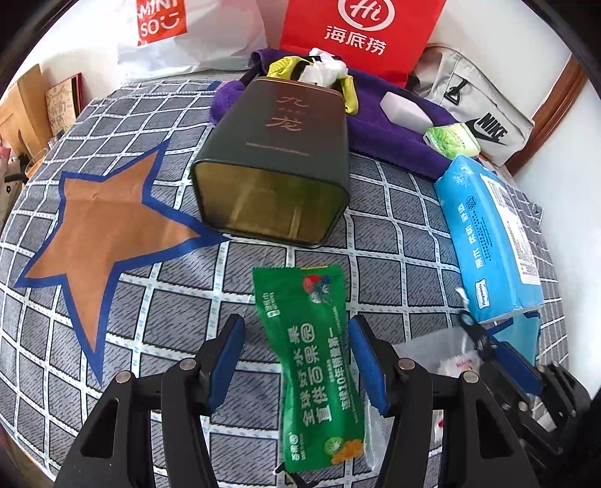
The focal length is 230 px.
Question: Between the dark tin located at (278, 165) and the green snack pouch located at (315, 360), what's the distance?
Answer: roughly 0.100 m

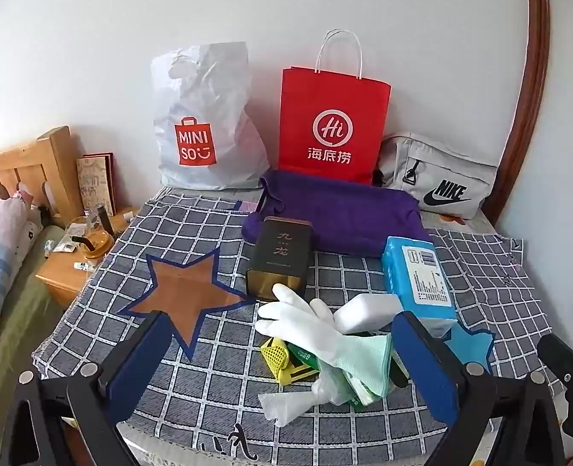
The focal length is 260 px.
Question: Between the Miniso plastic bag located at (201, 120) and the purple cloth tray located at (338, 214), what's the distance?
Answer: roughly 0.330 m

